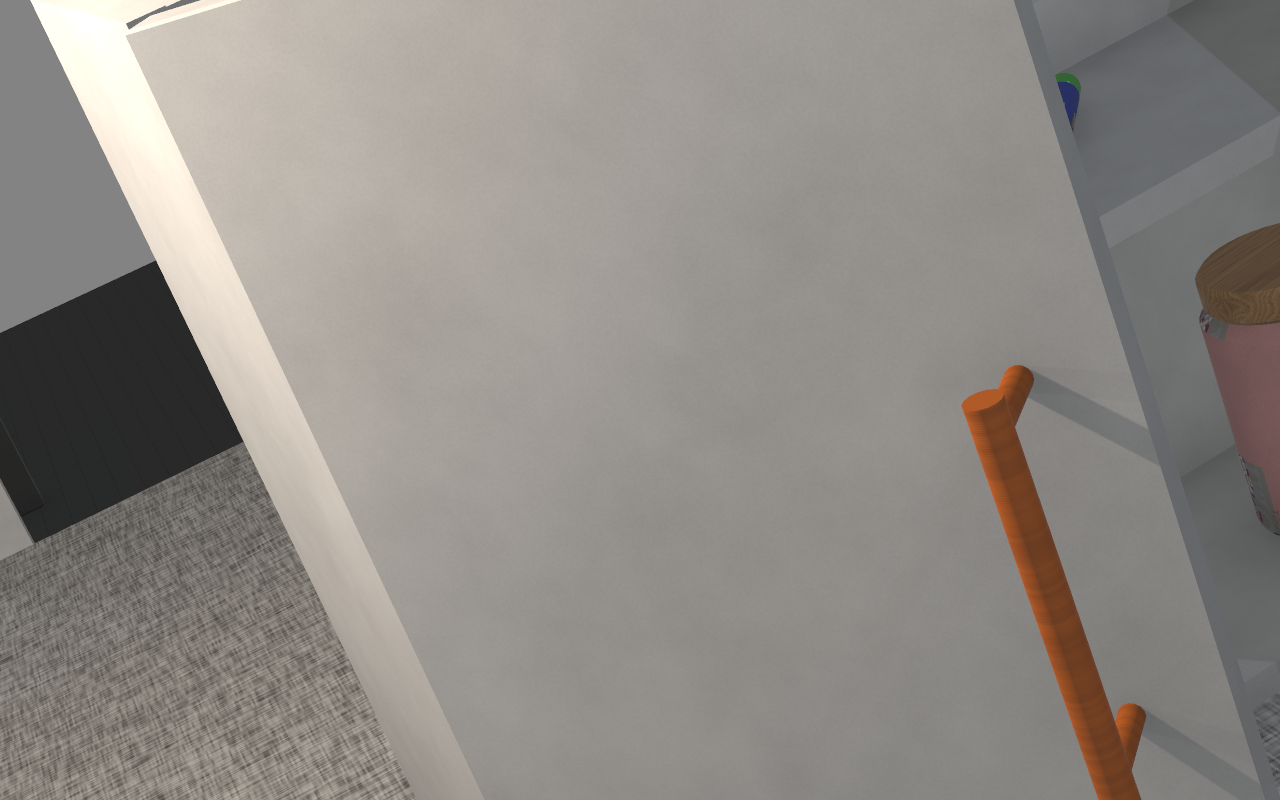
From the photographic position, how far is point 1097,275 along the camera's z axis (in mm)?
573

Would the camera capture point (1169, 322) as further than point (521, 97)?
Yes

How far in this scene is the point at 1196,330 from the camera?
3.376 feet

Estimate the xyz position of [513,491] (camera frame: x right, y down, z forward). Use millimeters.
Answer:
(-37, 27, 672)

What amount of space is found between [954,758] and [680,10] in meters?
0.23

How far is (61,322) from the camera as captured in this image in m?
5.23

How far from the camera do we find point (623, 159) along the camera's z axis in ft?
1.98

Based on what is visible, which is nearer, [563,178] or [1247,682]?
[563,178]

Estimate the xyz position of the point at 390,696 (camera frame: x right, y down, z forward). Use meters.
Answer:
(-0.092, 0.109, 0.837)

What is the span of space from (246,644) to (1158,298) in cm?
56.1

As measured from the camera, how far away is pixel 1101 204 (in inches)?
32.15

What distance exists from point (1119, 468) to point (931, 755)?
4.61 inches

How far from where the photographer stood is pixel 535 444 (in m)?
0.66

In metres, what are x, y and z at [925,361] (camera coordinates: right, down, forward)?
(0.076, -0.010, 0.602)

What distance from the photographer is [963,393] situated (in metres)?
0.60

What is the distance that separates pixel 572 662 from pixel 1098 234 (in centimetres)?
21.9

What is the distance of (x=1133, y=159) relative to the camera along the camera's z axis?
84.5 centimetres

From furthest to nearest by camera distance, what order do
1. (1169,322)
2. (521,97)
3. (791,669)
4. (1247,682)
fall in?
1. (1169,322)
2. (1247,682)
3. (791,669)
4. (521,97)

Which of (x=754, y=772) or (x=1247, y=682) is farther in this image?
(x=1247, y=682)

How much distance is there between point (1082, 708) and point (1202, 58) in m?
0.41

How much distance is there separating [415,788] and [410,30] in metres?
0.39

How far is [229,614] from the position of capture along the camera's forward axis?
133.6cm

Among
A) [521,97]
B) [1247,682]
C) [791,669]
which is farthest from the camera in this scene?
[1247,682]
